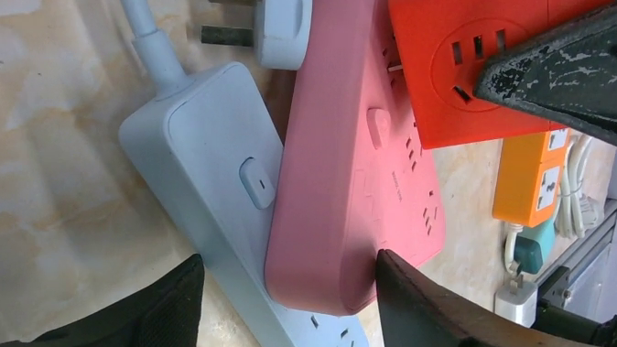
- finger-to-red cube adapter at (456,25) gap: 9.6 cm.
